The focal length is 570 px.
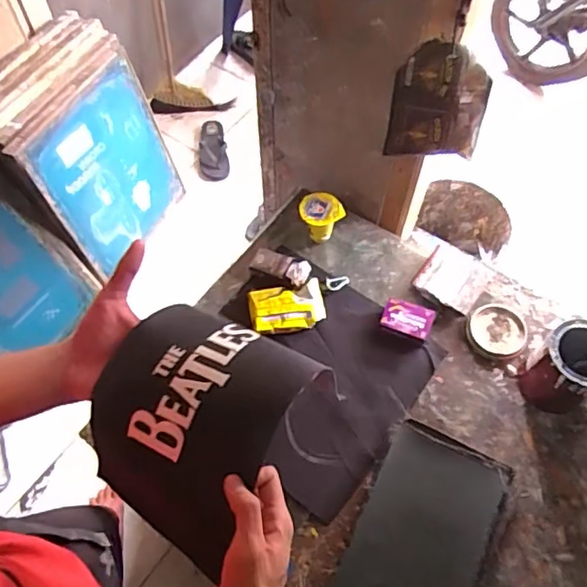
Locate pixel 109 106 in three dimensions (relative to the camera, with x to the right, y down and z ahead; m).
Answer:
(-0.504, -0.507, 1.551)

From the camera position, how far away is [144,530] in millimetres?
1427

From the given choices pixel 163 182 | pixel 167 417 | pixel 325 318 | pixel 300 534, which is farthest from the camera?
pixel 163 182

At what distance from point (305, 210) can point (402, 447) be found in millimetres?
451

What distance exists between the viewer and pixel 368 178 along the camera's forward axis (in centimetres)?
115.4

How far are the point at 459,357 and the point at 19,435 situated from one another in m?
1.20

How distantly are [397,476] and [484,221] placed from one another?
0.99 metres

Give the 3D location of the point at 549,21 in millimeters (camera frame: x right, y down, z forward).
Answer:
(902, -956, 2037)

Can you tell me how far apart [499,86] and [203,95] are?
1204 millimetres

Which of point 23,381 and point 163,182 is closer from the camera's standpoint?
point 23,381

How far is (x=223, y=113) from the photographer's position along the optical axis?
2.18 m

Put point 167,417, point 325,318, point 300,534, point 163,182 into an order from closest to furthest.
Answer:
point 167,417, point 300,534, point 325,318, point 163,182

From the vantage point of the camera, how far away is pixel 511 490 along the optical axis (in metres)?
0.87

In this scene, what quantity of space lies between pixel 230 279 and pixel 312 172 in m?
0.32

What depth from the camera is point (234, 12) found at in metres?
2.28

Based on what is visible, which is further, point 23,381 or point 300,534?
point 300,534

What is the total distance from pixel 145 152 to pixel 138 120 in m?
0.10

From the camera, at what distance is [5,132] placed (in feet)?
4.51

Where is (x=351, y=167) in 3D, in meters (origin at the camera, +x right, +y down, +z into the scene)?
(0.117, -0.255, 1.165)

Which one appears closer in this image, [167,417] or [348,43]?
[167,417]

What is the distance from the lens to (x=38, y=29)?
5.063 feet

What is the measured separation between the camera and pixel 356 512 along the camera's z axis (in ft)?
2.80

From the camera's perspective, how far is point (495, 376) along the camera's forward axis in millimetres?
974
